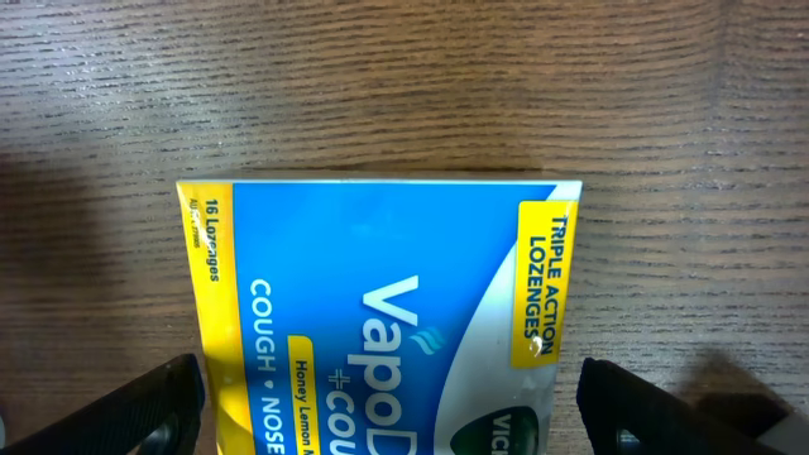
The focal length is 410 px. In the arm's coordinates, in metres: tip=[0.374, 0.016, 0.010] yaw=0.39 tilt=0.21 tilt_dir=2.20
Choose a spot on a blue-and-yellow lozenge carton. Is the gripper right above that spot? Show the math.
Blue-and-yellow lozenge carton: pixel (378, 315)
Spot straight below the gripper: (400, 376)
Gap right in the image ≈ -0.004 m
Gap up in the image ≈ 0.019 m
Image right, in the arm's axes = (cos(yaw), sin(yaw)) = (cos(0.39), sin(0.39)) = (0.925, 0.380)
Image up, in the arm's axes = (-sin(yaw), cos(yaw)) = (-0.380, 0.925)
Move = gap right × image right + gap up × image up = -0.004 × (0.925, 0.380) + 0.019 × (-0.380, 0.925) = (-0.011, 0.016) m
Goal = tip + move = (0.374, 0.016) + (-0.011, 0.016) = (0.363, 0.032) m
Length of the move = √((-0.011)² + 0.016²) = 0.019 m
Lined up (within 0.02 m)? 0.019 < 0.02, so yes
